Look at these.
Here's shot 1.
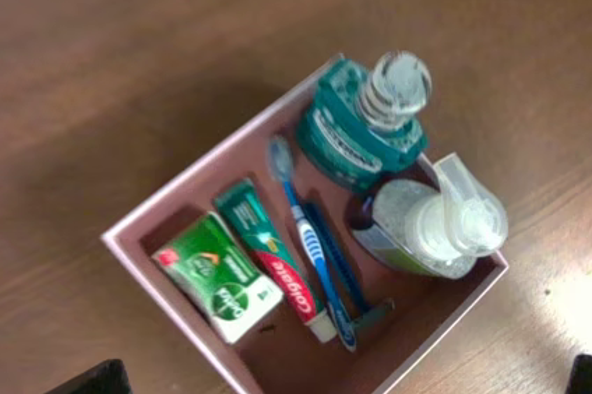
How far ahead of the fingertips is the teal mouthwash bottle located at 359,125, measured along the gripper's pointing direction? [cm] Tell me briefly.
Roughly 18.9 centimetres ahead of the tips.
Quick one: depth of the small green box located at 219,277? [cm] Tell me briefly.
Estimated at 33.8 centimetres.
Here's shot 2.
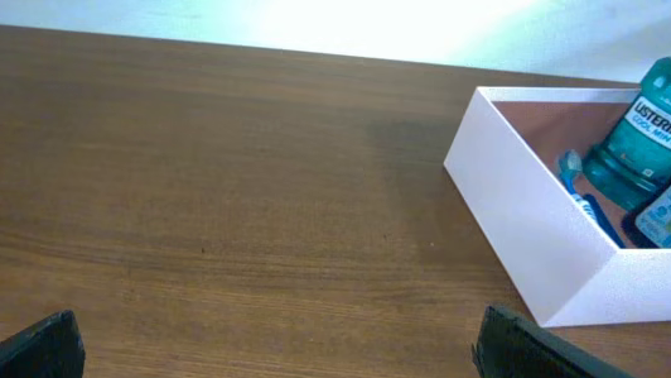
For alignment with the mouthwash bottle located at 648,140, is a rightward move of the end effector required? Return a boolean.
true
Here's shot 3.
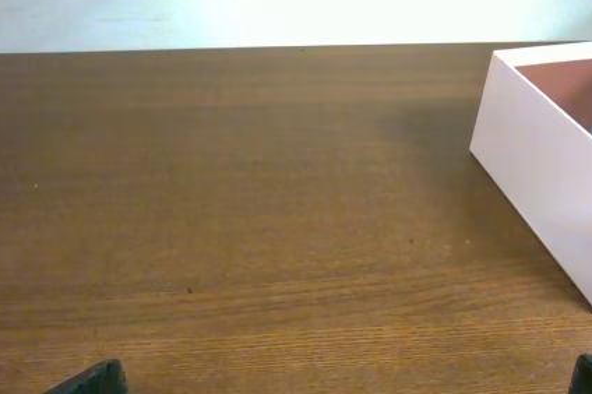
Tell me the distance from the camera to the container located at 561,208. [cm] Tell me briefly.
Maybe 30.3 centimetres.
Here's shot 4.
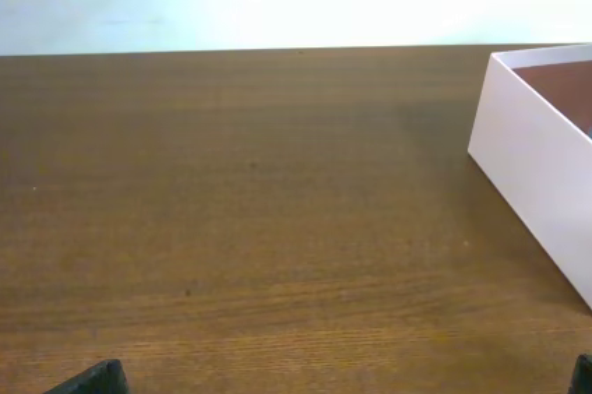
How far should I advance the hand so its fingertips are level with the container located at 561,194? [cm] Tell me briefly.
Close to 20.6 centimetres.
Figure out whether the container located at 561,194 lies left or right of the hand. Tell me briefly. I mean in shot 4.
Should be right.
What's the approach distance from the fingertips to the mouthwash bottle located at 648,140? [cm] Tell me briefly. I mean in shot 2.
Around 27.9 centimetres forward.
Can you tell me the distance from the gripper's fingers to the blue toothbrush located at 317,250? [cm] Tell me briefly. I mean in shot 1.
Around 28.5 centimetres to the blue toothbrush located at 317,250.
